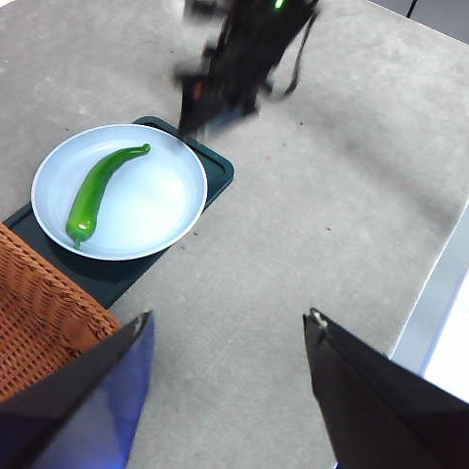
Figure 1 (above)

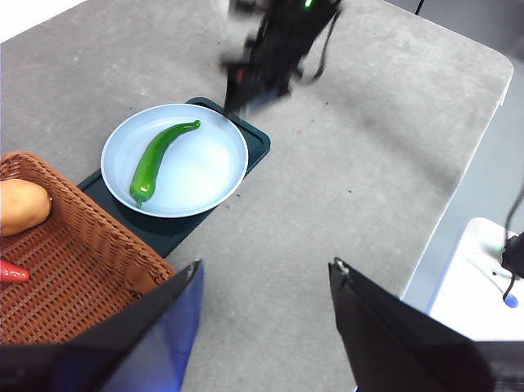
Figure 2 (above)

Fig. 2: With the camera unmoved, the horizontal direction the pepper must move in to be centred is right.
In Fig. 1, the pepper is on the left.
